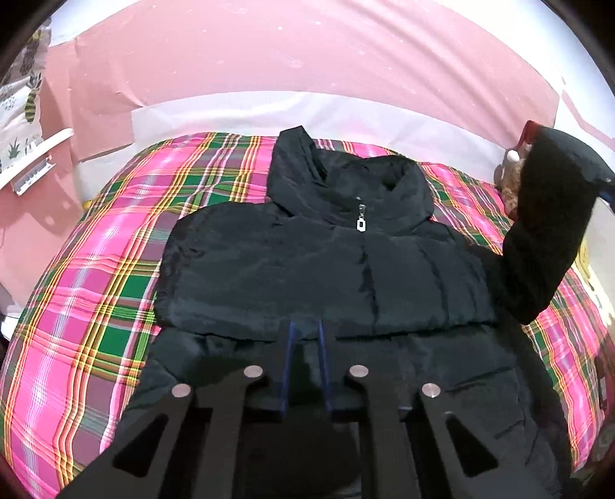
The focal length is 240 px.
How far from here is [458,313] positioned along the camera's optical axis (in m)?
0.22

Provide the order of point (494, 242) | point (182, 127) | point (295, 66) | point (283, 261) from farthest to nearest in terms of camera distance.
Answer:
1. point (182, 127)
2. point (295, 66)
3. point (494, 242)
4. point (283, 261)

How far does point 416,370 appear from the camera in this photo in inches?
7.24

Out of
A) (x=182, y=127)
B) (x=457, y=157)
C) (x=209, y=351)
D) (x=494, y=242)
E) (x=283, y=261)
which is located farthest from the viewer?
(x=457, y=157)

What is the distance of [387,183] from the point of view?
385 mm

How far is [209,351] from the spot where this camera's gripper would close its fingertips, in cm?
9.6

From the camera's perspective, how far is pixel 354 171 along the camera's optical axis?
39.1 centimetres

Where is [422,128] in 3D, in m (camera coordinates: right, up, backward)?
(0.396, 0.450, -0.621)

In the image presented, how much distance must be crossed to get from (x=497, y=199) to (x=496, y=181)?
0.540ft

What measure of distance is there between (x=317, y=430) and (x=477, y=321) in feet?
0.74

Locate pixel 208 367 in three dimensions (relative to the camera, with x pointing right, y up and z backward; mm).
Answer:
(-75, -82, -162)

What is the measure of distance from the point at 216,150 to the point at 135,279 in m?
0.42

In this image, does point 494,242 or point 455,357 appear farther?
point 494,242

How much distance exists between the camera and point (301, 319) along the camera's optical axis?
196mm

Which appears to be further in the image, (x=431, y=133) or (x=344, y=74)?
(x=431, y=133)

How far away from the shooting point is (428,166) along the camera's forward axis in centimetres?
67.0

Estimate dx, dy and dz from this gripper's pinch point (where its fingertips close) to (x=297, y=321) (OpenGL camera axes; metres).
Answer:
(-0.005, -0.014, -0.065)

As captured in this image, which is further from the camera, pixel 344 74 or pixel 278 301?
pixel 344 74

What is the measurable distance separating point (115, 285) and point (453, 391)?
1.302 ft

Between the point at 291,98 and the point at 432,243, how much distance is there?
0.58 metres

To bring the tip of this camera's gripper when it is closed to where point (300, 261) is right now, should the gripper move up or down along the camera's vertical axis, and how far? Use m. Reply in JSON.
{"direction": "up", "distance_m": 0.037}

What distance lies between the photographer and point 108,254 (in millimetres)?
257

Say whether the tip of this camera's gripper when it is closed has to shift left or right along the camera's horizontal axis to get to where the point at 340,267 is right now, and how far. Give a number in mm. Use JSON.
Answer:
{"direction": "right", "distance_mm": 37}

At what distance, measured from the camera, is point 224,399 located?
63 millimetres

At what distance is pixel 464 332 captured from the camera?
21.5 cm

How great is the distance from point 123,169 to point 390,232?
655mm

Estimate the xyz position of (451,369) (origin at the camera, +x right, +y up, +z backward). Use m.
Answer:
(0.145, -0.104, -0.183)
